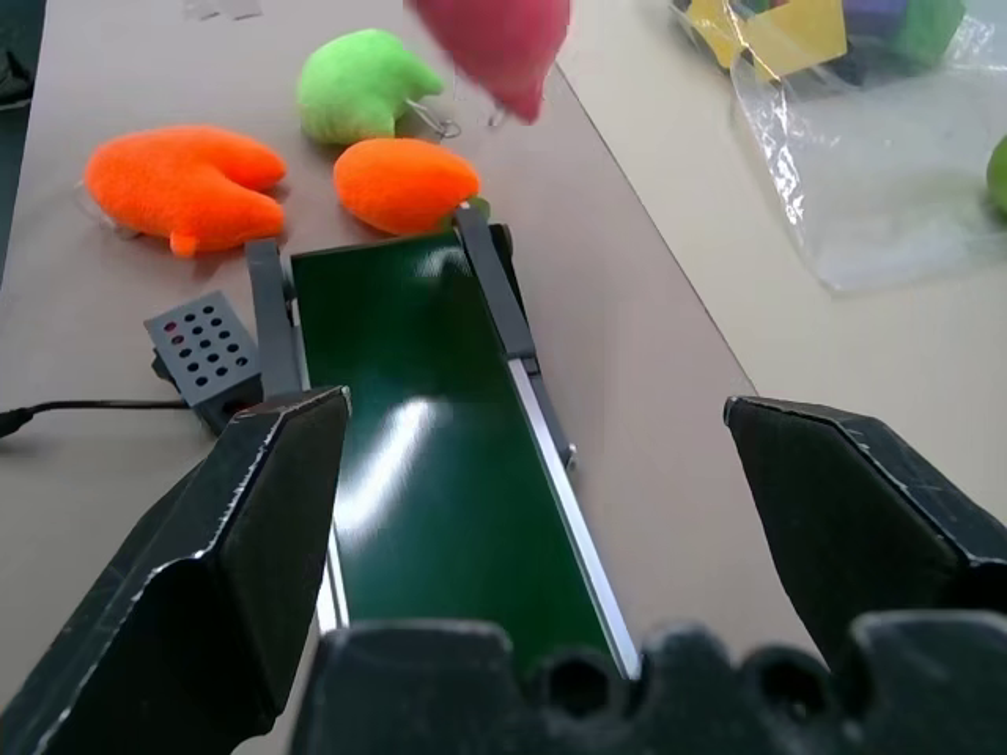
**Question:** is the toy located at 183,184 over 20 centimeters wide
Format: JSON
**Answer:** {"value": false}

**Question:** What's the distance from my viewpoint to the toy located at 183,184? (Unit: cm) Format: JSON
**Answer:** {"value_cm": 32.3}

